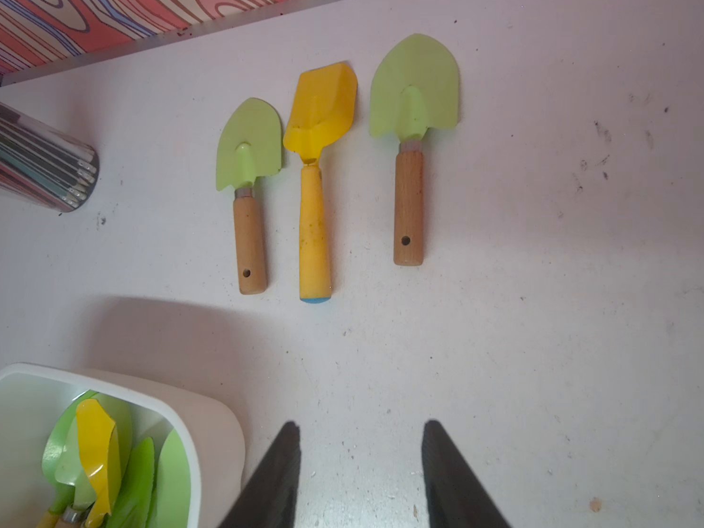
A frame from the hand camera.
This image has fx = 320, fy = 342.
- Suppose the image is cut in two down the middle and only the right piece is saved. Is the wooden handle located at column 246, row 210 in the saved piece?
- no
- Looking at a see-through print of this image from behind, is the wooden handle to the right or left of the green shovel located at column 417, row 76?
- right
